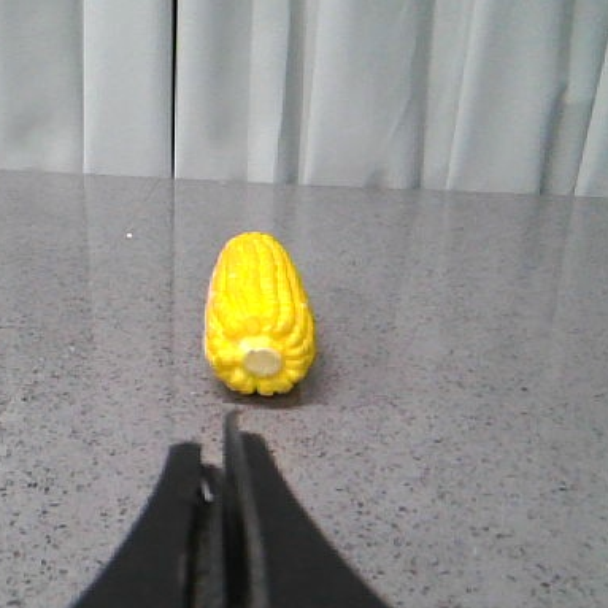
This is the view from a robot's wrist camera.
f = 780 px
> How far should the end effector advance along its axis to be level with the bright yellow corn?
~21.6 cm
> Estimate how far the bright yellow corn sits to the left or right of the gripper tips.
right by 2.0 cm
